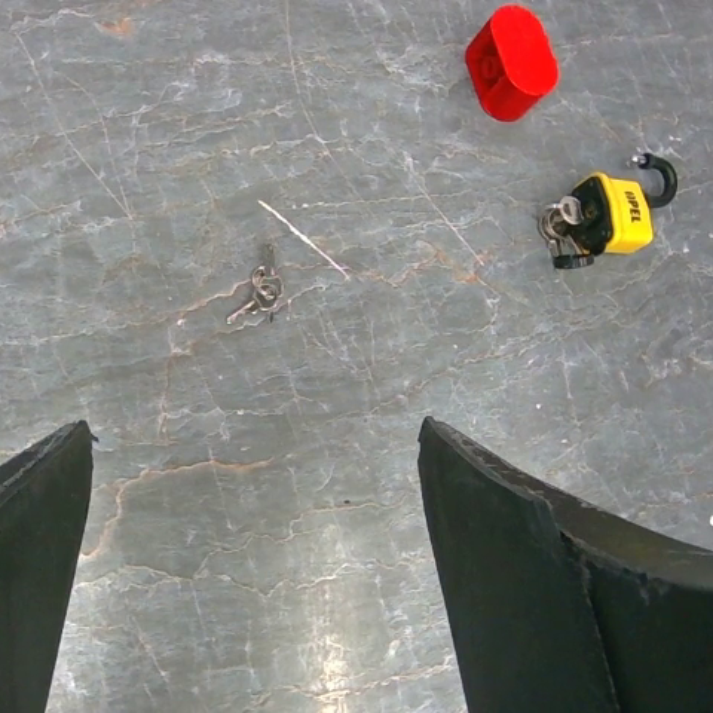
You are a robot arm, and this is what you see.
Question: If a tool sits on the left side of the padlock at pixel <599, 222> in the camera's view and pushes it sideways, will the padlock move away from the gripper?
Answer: yes

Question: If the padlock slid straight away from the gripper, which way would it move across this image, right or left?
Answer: right

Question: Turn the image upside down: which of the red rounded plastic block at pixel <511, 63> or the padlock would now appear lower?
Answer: the red rounded plastic block

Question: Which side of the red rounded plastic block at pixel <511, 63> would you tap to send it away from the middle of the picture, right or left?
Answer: left

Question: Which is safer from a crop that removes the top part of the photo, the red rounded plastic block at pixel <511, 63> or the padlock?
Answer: the padlock

